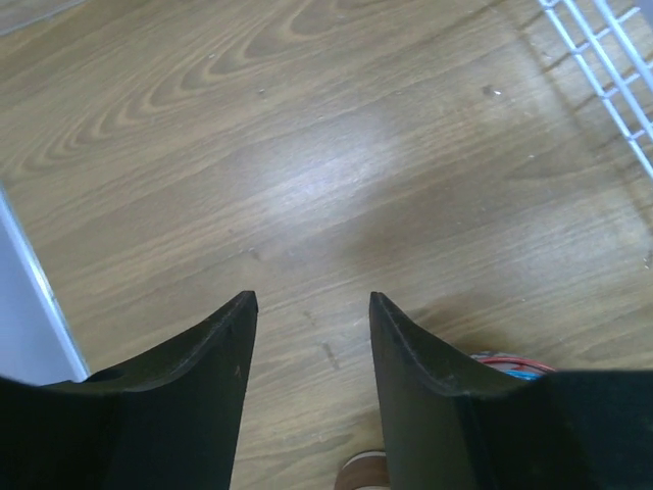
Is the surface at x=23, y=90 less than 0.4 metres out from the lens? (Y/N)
Y
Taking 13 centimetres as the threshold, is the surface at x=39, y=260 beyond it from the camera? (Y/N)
Y
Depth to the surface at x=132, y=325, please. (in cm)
About 32 centimetres from the camera.
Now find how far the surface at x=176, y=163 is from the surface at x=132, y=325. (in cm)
They're about 13 centimetres apart.
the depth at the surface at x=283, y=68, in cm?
That's 27 centimetres.
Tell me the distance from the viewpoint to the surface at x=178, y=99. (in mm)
282 millimetres.
